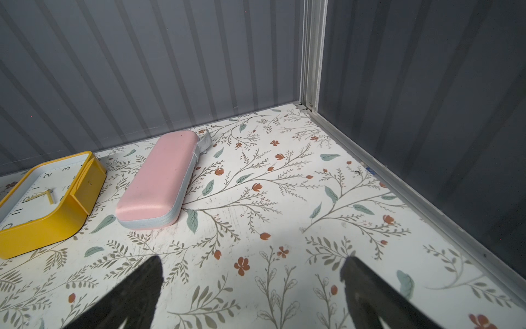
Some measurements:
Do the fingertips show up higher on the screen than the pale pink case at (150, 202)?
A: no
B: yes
A
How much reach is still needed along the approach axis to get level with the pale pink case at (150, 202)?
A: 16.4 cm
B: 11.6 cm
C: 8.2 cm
B
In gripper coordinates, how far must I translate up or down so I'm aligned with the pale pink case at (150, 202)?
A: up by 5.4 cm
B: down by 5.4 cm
B
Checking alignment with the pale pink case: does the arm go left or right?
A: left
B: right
A
